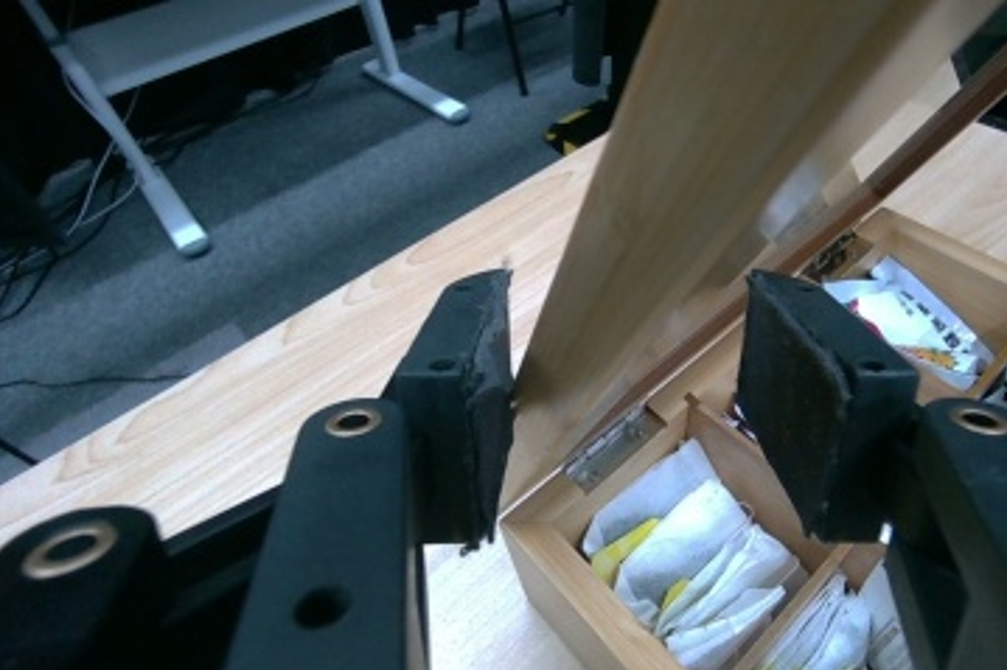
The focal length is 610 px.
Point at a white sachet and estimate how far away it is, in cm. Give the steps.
Location: (702, 522)
Endpoints: (657, 530), (699, 570)
Apparent size = √((699 - 657)² + (570 - 530)²) = 58 px
Actual size ≈ 2.1 cm
Depth = focal length · actual size / apparent size = 610 · 2.1 / 58 = 22.1 cm
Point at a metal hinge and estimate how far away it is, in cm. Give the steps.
Location: (610, 452)
Endpoints: (573, 482), (650, 416)
Apparent size = √((650 - 573)² + (482 - 416)²) = 101 px
Actual size ≈ 3.6 cm
Depth = focal length · actual size / apparent size = 610 · 3.6 / 101 = 21.7 cm
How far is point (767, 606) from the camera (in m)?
0.179
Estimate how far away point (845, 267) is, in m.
0.267
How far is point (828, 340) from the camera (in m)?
0.082
